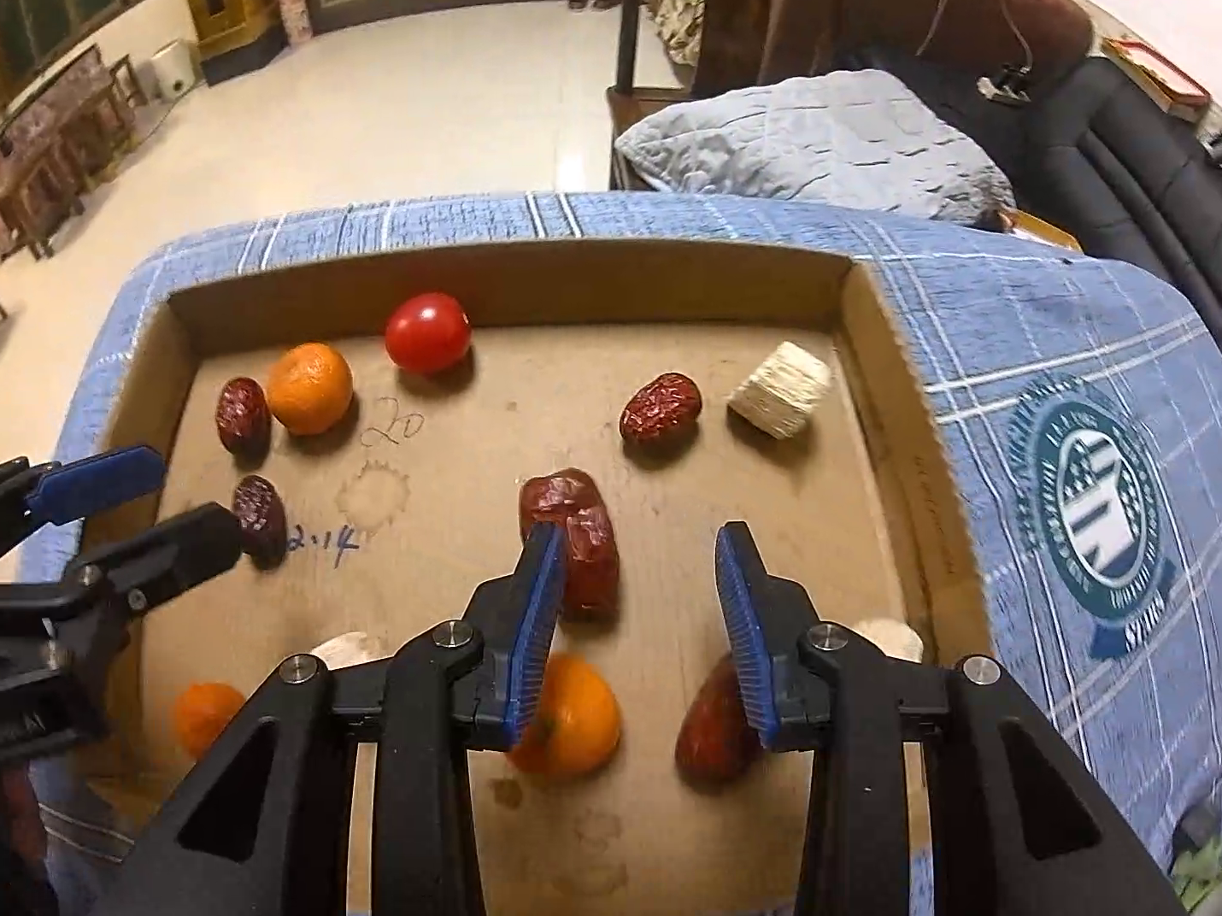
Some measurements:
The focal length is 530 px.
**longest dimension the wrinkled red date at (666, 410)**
approx. 1 in

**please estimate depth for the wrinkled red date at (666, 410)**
approx. 7 in

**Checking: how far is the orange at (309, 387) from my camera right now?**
approx. 6 in

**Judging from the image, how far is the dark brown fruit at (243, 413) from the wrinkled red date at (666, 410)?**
approx. 6 in

